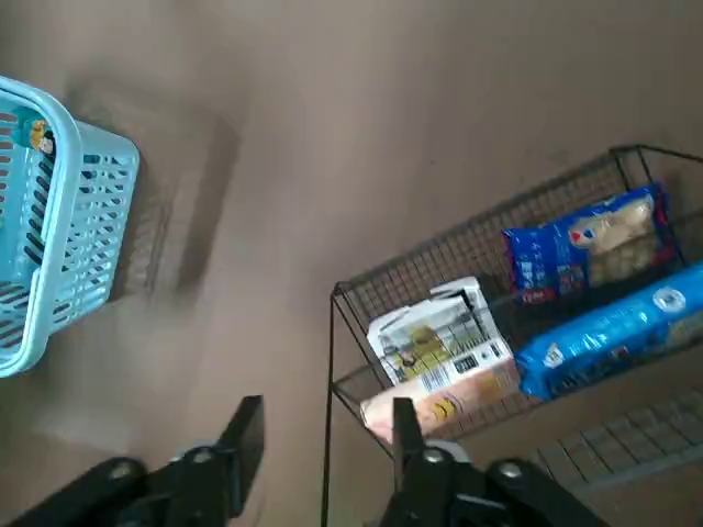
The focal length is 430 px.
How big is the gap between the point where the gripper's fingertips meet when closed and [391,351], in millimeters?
402

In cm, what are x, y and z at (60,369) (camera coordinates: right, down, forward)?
(-46.9, 16.7, 67.8)

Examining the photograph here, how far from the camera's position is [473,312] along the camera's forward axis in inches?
20.74

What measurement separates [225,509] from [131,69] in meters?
0.638

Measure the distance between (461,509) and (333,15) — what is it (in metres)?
0.575

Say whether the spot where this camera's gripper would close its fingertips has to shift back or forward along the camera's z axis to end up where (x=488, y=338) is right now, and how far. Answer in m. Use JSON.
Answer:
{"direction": "forward", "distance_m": 0.372}

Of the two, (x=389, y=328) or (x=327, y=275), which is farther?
(x=327, y=275)

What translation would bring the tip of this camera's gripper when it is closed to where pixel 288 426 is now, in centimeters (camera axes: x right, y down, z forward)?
(-9.1, 19.4, 49.8)

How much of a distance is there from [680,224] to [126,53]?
0.754 metres

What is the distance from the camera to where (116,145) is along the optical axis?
1.761 ft

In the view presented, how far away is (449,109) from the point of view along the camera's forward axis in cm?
53.8

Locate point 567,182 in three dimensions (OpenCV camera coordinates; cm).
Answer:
(27.3, -10.5, 53.9)

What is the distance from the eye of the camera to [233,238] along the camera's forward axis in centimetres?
60.3

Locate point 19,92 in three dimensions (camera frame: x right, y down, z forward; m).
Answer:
(-0.326, -0.169, 0.413)

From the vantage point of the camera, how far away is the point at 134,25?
1.839ft

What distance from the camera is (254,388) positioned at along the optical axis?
2.121 ft

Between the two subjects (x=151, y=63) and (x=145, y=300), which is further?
(x=145, y=300)

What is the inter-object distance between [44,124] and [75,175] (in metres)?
0.201

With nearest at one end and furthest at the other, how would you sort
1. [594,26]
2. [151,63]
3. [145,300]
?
[594,26]
[151,63]
[145,300]

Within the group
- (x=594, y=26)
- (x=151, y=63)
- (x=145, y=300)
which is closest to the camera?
(x=594, y=26)

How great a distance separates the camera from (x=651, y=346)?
0.374 metres

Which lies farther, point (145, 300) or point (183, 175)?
point (145, 300)

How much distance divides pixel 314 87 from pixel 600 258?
1.352ft

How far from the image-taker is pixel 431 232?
22.45 inches

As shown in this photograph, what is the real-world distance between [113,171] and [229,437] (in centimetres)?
52.4

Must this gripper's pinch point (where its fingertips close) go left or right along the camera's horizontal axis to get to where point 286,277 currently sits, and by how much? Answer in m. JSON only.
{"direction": "left", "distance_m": 0.086}

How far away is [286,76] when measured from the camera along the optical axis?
1.812ft
